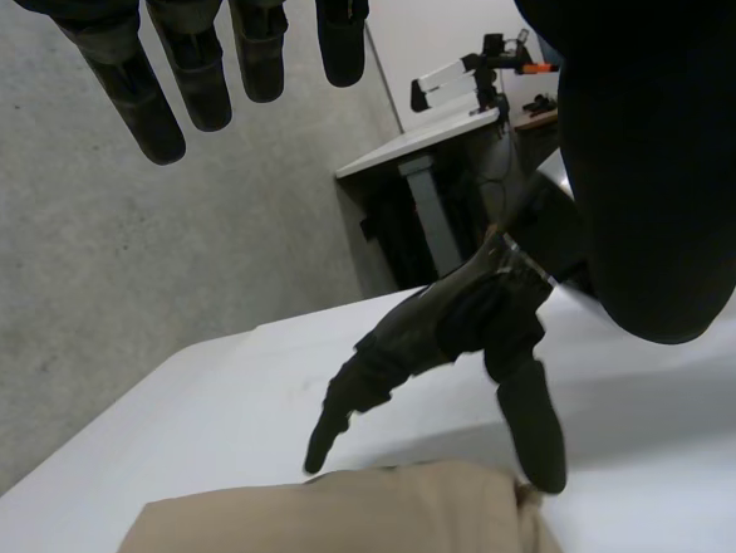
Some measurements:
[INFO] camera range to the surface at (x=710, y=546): 9.5 inches.
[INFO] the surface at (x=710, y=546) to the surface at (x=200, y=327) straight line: 35.2 inches.
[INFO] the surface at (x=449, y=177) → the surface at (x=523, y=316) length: 66.1 inches.
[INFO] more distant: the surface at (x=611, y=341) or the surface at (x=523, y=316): The surface at (x=611, y=341).
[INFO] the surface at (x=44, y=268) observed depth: 28.1 inches.
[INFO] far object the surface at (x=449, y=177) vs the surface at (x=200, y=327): The surface at (x=449, y=177).
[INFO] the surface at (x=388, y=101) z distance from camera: 103.8 inches.
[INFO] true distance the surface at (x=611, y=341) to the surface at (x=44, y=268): 29.4 inches.
